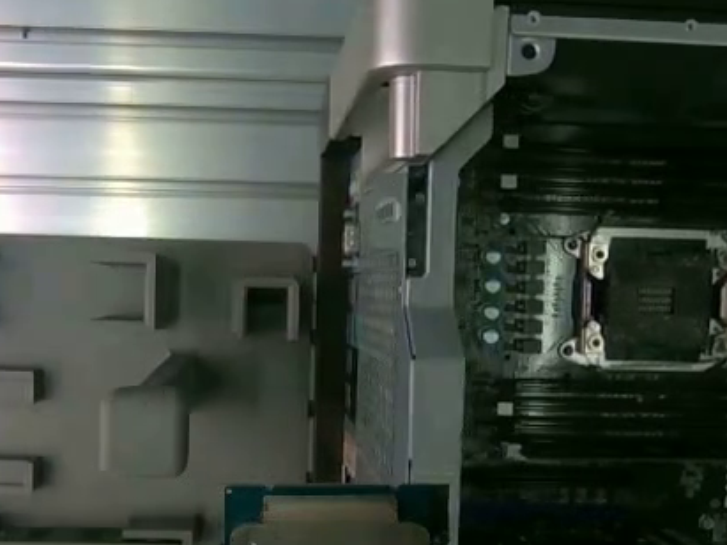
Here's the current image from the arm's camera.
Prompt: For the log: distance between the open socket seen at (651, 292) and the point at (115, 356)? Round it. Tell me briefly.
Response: approx 11 inches

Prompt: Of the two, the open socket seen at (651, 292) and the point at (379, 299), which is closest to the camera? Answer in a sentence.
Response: The point at (379, 299) is closest.

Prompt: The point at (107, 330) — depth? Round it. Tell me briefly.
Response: Approximately 14 inches.

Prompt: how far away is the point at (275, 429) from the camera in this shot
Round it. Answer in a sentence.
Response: It's 15 inches away.

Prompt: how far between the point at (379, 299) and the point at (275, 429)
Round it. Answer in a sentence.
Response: That's roughly 5 inches.

